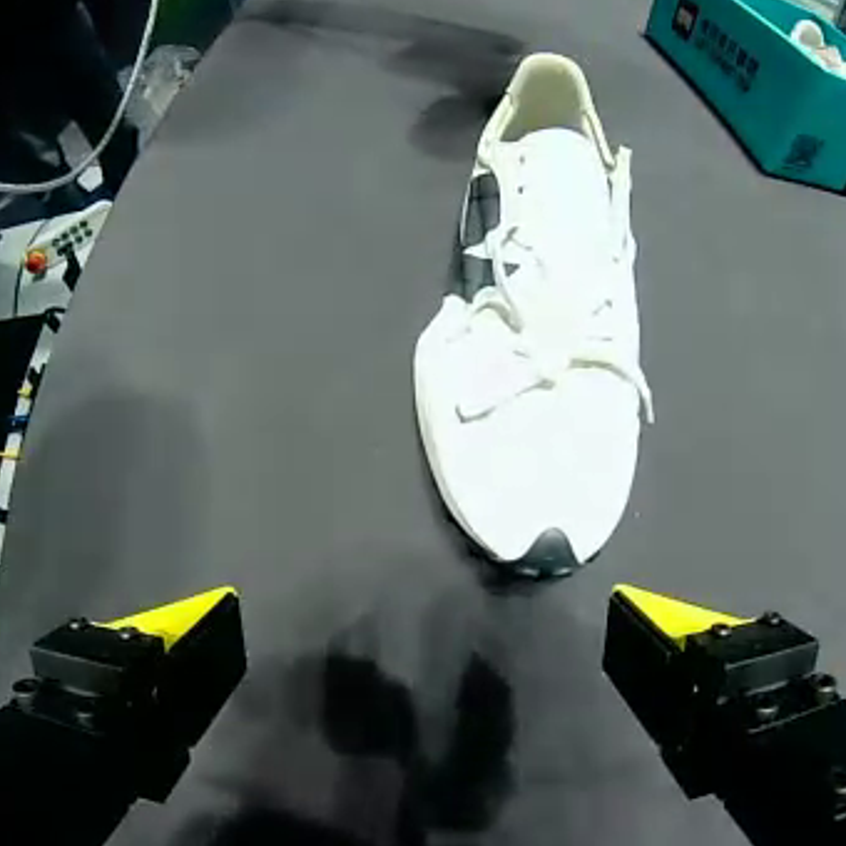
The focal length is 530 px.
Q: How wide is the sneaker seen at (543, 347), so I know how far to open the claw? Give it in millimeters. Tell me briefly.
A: The sneaker seen at (543, 347) measures 99 millimeters across.
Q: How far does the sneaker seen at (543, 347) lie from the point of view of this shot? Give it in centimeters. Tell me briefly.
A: The distance from the camera to the sneaker seen at (543, 347) is 21.7 centimeters.
